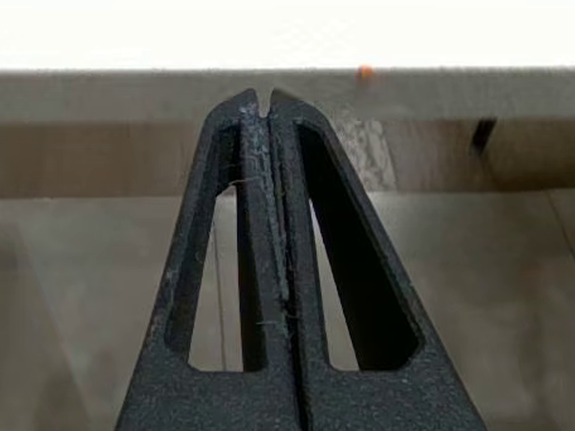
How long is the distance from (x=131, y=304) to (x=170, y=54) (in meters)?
0.963

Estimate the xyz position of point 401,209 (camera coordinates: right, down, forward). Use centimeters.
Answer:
(19.9, -1.1, 151.7)

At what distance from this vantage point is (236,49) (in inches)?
16.38

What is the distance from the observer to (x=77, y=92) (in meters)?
0.405

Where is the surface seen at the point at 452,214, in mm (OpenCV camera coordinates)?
(289, -3, 1525)

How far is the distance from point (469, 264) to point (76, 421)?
0.706m

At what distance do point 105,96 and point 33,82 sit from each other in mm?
37

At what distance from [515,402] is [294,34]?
100.4 centimetres

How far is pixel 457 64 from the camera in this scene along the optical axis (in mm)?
425

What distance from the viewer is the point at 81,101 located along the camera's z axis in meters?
0.410

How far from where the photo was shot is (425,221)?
59.39 inches

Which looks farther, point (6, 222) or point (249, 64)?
point (6, 222)

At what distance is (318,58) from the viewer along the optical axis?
418 millimetres

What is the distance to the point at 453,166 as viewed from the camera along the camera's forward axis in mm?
1608

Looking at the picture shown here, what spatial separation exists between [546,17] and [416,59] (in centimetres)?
8.5

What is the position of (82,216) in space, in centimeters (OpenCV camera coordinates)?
(-36.6, 0.2, 142.6)

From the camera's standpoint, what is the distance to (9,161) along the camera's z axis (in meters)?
1.488

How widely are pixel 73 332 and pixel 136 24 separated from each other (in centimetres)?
93.8

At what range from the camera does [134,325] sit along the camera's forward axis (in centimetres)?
129.7
